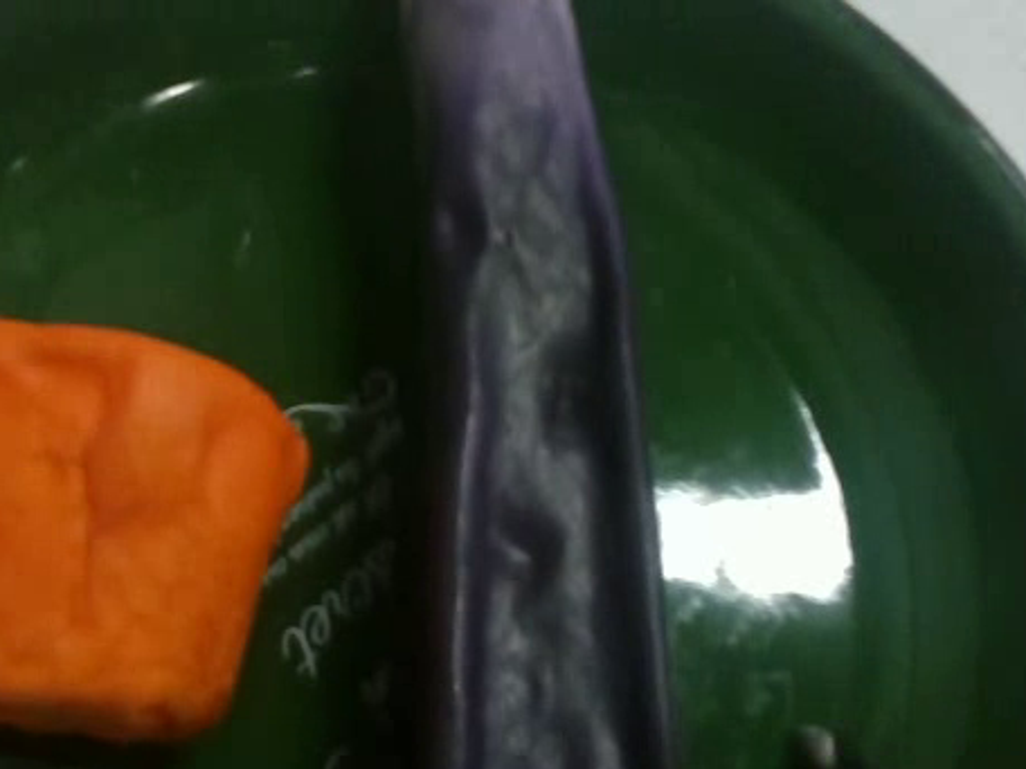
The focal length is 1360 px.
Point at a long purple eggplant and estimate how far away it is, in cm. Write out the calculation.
Location: (532, 516)
Edge pixels: (431, 502), (651, 492)
Apparent size = √((651 - 431)² + (502 - 492)²) = 220 px
Real size ≈ 2.9 cm
Distance from the camera = focal length · real size / apparent size = 1360 · 2.9 / 220 = 17.9 cm
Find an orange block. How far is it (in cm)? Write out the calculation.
Location: (61, 529)
Edge pixels: (46, 731), (97, 327)
Apparent size = √((97 - 46)² + (731 - 327)²) = 407 px
Real size ≈ 5.3 cm
Distance from the camera = focal length · real size / apparent size = 1360 · 5.3 / 407 = 17.7 cm
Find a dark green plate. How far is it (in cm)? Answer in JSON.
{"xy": [871, 270], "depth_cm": 22.6}
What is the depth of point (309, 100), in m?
0.234
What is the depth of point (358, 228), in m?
0.232
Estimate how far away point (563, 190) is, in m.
0.187
